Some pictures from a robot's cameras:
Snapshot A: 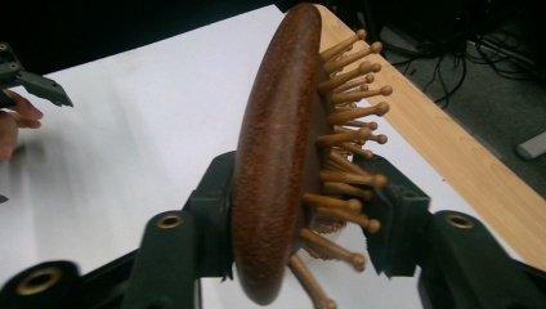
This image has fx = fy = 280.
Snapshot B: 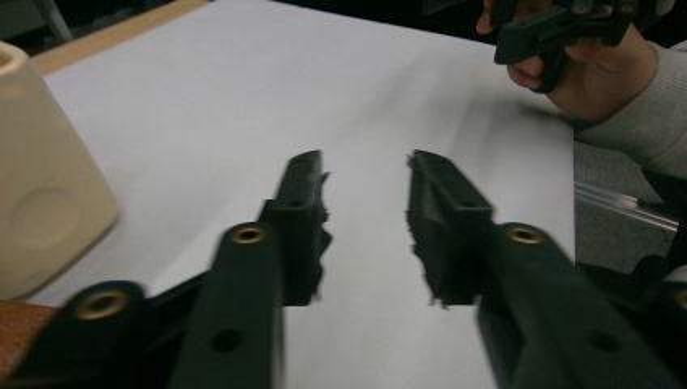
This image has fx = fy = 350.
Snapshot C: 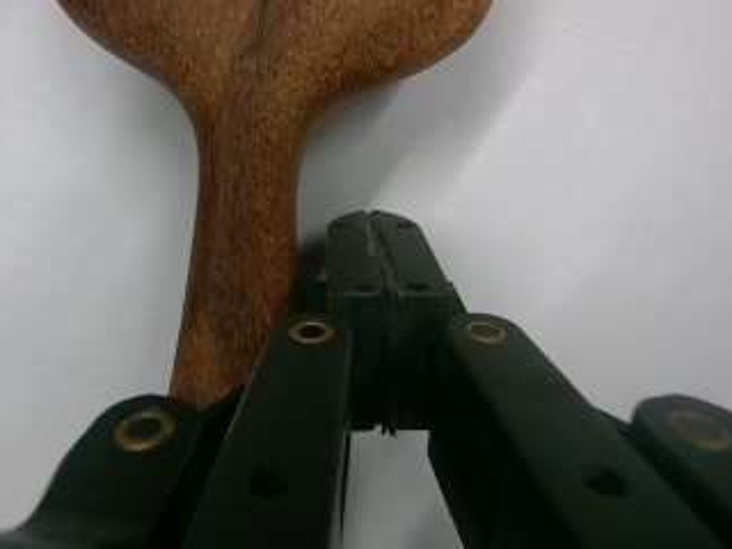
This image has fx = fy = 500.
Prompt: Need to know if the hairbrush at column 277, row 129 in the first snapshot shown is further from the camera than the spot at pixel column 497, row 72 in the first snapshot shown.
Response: Nope.

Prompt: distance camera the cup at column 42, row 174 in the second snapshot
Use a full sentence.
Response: From where the picture was taken, the cup at column 42, row 174 in the second snapshot is about 17.2 centimetres away.

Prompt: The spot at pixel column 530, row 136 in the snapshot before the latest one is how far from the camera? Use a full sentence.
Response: The camera is separated from the spot at pixel column 530, row 136 in the snapshot before the latest one by 32.2 centimetres.

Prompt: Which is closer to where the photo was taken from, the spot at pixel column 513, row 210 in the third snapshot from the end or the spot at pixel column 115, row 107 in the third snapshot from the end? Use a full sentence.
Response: Between the spot at pixel column 513, row 210 in the third snapshot from the end and the spot at pixel column 115, row 107 in the third snapshot from the end, the one that comes first in depth is the spot at pixel column 513, row 210 in the third snapshot from the end.

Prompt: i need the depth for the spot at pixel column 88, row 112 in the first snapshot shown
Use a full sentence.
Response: From the lens, the spot at pixel column 88, row 112 in the first snapshot shown is about 36.7 centimetres away.

